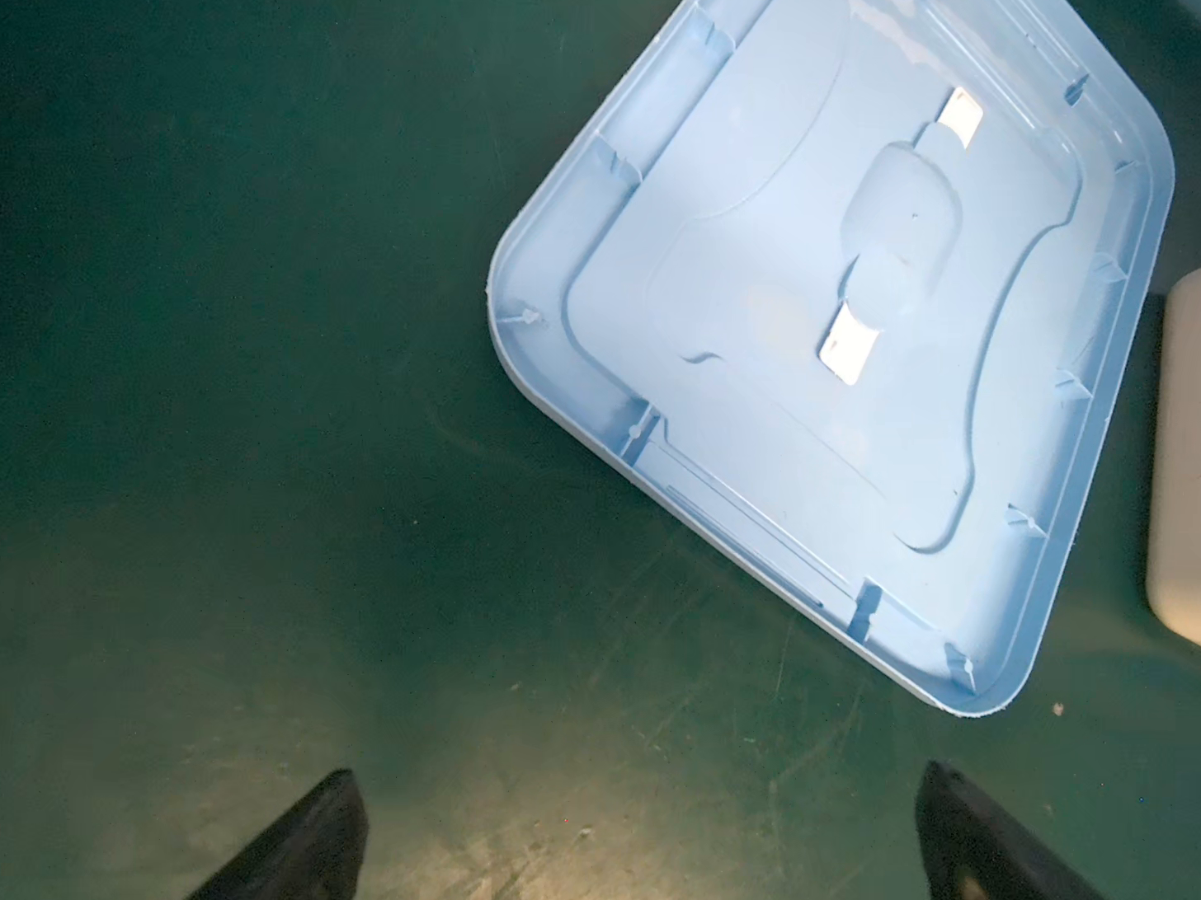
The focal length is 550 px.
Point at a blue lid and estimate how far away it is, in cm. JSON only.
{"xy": [826, 258], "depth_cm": 22.1}
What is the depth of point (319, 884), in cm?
8.0
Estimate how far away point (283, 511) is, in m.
0.153
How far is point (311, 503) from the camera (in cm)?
15.5
